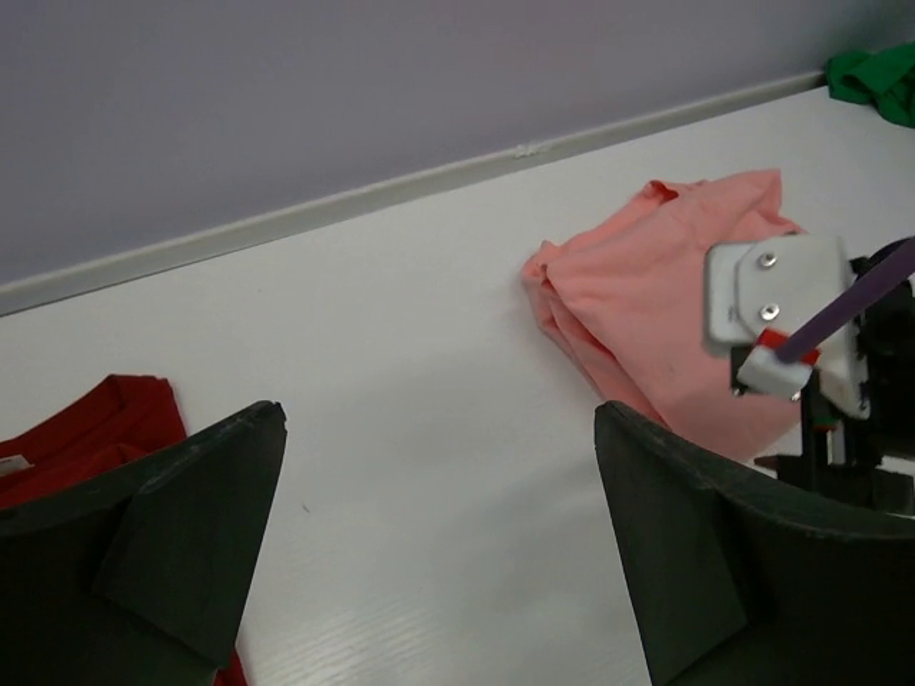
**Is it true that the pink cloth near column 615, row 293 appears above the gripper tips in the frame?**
Yes.

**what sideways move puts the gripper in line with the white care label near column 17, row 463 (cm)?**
Just about 29 centimeters left.

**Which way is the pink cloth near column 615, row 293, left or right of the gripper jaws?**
Confirmed: right.

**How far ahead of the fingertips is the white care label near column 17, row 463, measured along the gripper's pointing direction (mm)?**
About 93 millimeters along the axis.

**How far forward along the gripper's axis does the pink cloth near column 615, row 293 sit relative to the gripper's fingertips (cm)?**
Roughly 23 centimeters ahead of the tips.

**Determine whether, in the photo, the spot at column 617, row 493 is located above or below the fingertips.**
In the photo, the spot at column 617, row 493 is below the fingertips.

